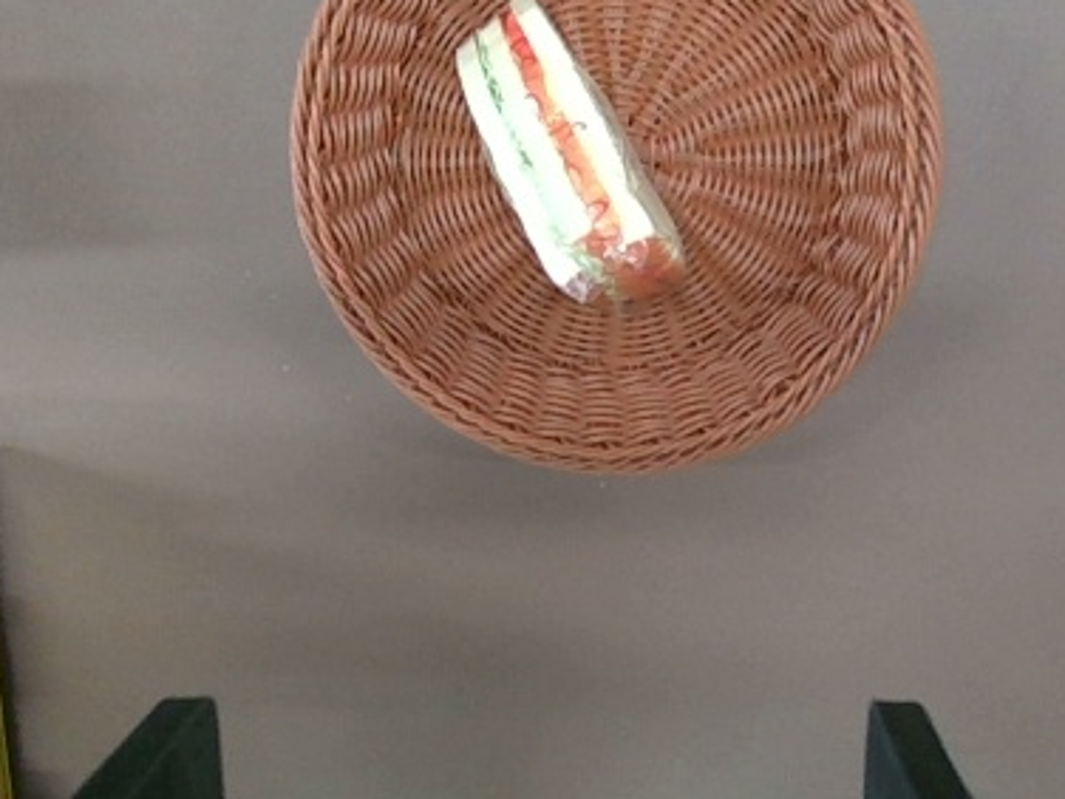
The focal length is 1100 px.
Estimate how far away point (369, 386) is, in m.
0.583
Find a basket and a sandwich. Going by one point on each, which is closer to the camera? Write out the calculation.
Basket: at (825, 12), depth ≈ 50.8 cm
Sandwich: at (565, 154), depth ≈ 45.3 cm
Comparison: 45.3 < 50.8
Closer: sandwich
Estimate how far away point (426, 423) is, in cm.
58.8
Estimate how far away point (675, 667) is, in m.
0.621
